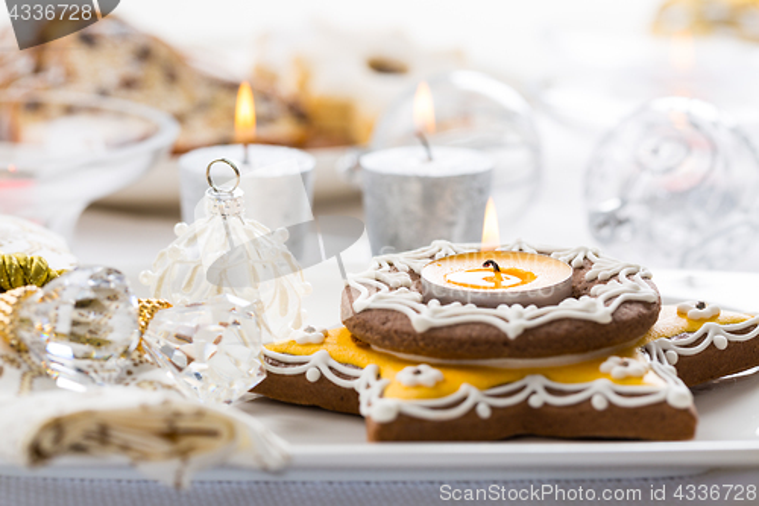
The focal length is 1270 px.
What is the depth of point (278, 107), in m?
0.600
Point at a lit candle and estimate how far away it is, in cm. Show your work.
Position in the image: (424, 189)
Edges: (380, 253), (453, 148)
Apparent size = sqrt((453 - 380)^2 + (253 - 148)^2) = 128 px
Real size ≈ 4.4 cm
Depth = focal length * real size / apparent size = 1270 * 4.4 / 128 = 43.7 cm
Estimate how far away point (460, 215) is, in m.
0.437
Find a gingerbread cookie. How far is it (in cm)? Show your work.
Position in the image: (483, 392)
Edges: (264, 380), (692, 407)
Apparent size = sqrt((692 - 264)^2 + (407 - 380)^2) = 429 px
Real size ≈ 10.1 cm
Depth = focal length * real size / apparent size = 1270 * 10.1 / 429 = 29.9 cm
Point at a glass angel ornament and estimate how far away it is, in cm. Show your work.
Position in the image: (231, 262)
Edges: (175, 231), (301, 297)
Apparent size = sqrt((301 - 175)^2 + (297 - 231)^2) = 142 px
Real size ≈ 4.1 cm
Depth = focal length * real size / apparent size = 1270 * 4.1 / 142 = 36.7 cm
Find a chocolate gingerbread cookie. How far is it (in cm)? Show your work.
Position in the image: (503, 327)
Edges: (342, 312), (658, 306)
Apparent size = sqrt((658 - 342)^2 + (312 - 306)^2) = 316 px
Real size ≈ 7.7 cm
Depth = focal length * real size / apparent size = 1270 * 7.7 / 316 = 30.9 cm
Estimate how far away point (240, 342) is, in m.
0.317
